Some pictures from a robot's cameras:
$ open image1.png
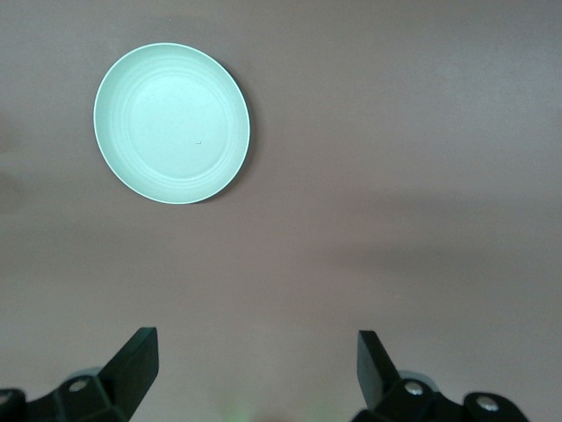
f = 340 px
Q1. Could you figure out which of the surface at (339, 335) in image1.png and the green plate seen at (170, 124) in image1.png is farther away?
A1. surface at (339, 335) in image1.png

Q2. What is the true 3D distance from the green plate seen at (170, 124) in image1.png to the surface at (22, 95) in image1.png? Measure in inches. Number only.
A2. 8.9

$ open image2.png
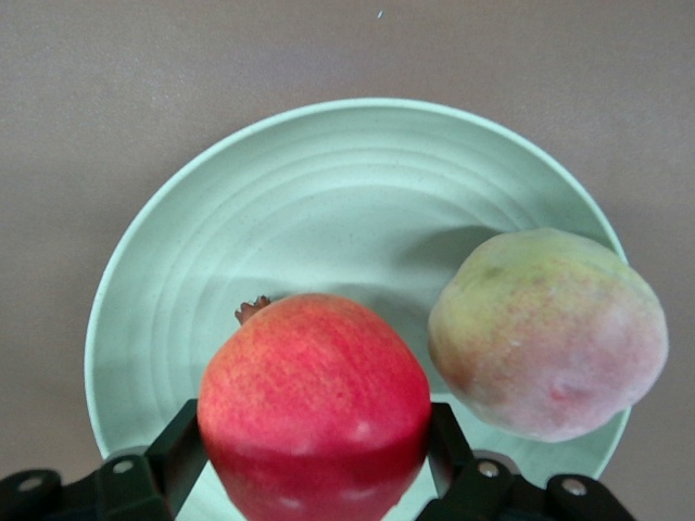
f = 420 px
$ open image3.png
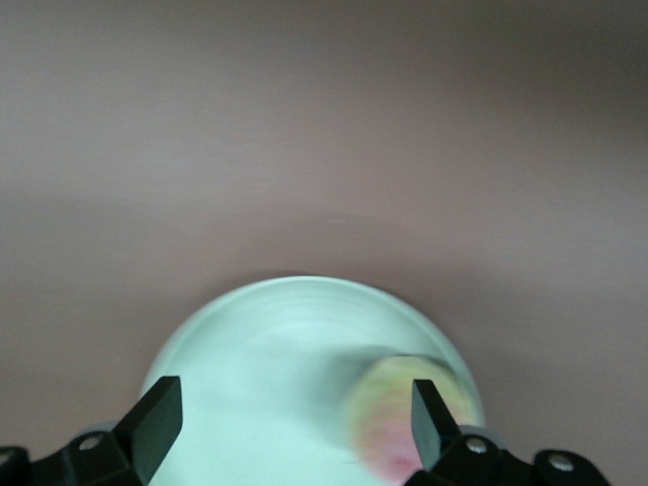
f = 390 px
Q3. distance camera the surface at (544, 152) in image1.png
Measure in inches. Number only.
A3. 19.4

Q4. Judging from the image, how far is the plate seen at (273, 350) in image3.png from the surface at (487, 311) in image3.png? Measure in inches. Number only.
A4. 6.0

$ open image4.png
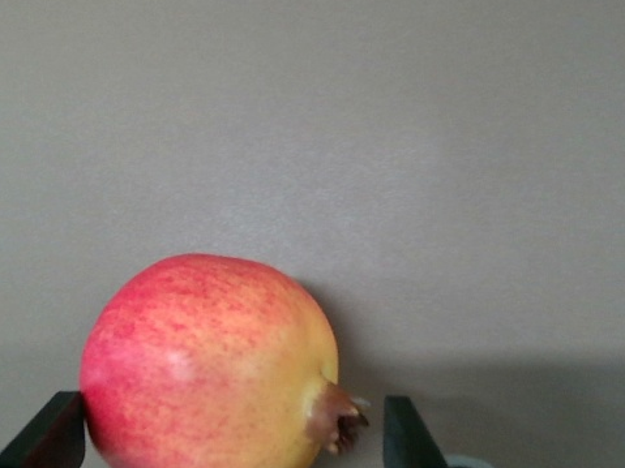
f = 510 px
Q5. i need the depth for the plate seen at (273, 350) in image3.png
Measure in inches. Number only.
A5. 10.9

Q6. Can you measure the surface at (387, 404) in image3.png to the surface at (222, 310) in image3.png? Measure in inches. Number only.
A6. 4.8

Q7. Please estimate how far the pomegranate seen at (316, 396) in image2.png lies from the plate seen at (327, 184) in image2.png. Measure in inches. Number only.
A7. 3.4

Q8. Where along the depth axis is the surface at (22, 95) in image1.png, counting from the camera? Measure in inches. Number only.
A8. 19.8

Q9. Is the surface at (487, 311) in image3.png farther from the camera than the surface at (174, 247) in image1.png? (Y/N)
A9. N

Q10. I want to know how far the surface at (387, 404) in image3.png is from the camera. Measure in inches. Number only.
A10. 8.7

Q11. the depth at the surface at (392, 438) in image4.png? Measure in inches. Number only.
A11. 5.5

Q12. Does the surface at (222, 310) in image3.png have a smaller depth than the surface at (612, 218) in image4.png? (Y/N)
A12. N

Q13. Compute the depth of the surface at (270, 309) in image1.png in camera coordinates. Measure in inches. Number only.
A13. 22.7

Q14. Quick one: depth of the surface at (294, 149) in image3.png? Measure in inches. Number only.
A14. 10.8

